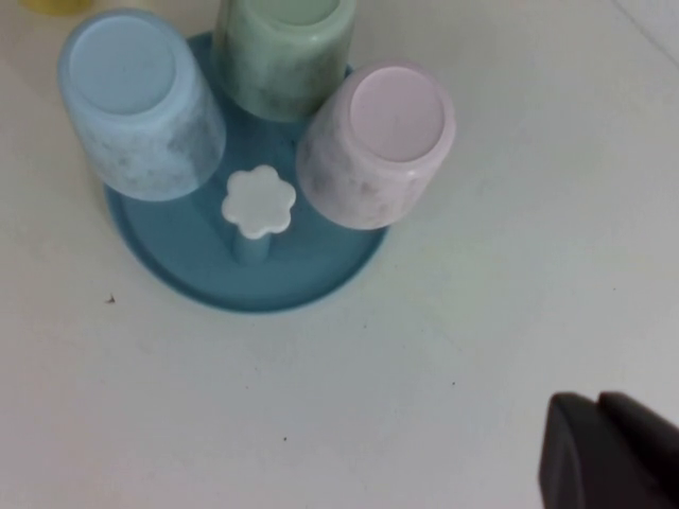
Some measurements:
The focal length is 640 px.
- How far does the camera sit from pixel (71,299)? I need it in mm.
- 400 millimeters
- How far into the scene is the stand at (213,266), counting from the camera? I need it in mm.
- 414 millimeters
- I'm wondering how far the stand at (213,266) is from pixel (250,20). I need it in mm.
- 169 millimeters
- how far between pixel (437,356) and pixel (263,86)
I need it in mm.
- 214 millimeters
